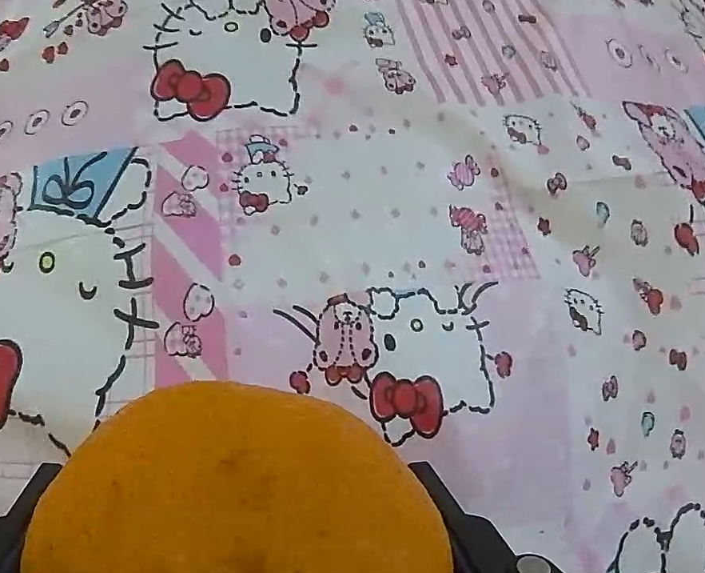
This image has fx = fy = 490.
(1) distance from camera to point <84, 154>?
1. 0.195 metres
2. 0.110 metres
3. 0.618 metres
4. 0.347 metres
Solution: 1.
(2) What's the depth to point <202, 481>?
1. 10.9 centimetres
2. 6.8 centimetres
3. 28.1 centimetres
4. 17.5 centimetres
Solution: 2.
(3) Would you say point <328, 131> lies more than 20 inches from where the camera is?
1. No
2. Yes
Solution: 1.
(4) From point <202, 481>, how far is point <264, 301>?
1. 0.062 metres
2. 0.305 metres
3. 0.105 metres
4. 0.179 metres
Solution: 3.
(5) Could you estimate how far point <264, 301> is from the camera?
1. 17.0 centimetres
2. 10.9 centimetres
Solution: 1.
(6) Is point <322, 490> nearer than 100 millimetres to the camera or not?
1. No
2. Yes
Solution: 2.
